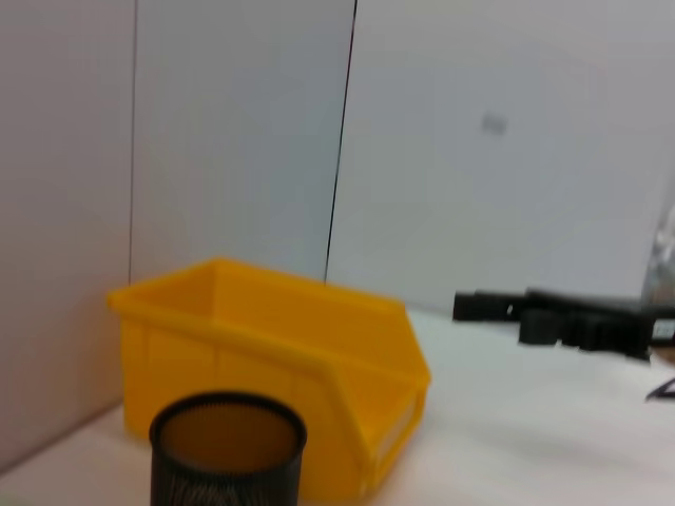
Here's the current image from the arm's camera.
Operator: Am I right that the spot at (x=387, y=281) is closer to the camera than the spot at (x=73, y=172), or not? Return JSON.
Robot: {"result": false}
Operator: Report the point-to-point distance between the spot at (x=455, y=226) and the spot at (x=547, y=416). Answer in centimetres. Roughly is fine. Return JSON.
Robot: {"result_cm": 29}
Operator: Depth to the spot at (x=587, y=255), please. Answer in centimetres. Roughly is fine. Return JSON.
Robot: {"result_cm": 79}
